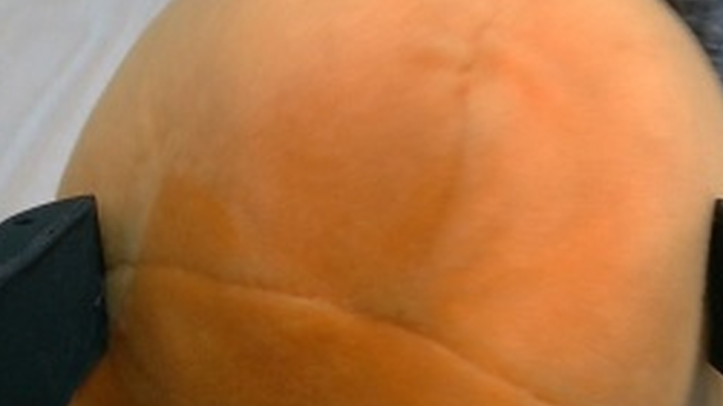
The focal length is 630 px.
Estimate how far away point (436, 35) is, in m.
0.08
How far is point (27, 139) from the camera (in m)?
0.18
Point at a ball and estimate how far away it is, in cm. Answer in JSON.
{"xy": [410, 191], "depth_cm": 7.6}
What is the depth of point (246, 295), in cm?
7.8
